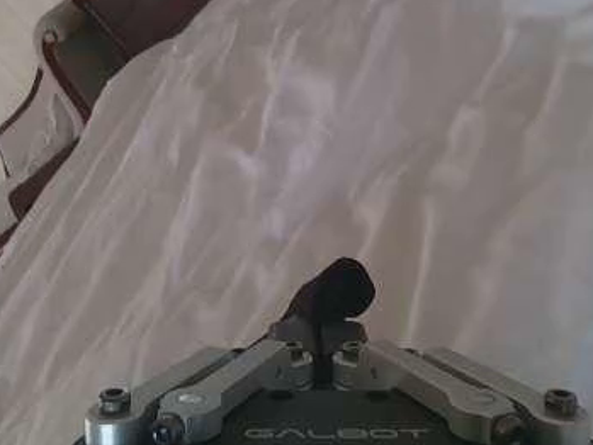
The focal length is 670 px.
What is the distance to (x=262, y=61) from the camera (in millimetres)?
856

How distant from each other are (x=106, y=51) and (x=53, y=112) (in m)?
0.436

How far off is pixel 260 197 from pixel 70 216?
1.544 feet

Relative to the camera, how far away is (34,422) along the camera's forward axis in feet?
1.727

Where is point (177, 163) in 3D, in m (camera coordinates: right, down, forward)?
(-0.137, -0.068, 0.762)

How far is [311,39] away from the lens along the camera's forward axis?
748mm

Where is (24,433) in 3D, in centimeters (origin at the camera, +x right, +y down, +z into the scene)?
(-21.3, 16.5, 52.4)

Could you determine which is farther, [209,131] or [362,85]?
[209,131]

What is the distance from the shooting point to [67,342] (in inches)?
24.72

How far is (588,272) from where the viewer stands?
287 mm

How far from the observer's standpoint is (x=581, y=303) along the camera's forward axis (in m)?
0.281

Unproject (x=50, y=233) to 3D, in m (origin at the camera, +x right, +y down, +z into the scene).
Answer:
(-0.348, 0.015, 0.933)

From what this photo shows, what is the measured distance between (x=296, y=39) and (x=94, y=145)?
0.587 m

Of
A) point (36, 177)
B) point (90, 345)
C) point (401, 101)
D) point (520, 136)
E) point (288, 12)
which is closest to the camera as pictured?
point (520, 136)

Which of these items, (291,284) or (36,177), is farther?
(36,177)

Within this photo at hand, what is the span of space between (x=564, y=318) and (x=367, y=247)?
14.3 cm

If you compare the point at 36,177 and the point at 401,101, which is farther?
the point at 36,177

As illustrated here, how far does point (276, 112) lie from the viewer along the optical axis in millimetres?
651

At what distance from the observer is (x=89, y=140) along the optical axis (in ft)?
4.219

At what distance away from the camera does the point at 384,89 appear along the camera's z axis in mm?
540

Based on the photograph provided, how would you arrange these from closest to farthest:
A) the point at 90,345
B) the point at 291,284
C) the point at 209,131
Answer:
the point at 291,284 → the point at 90,345 → the point at 209,131

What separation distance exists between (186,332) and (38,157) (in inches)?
118.78

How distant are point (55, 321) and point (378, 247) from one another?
0.415 m
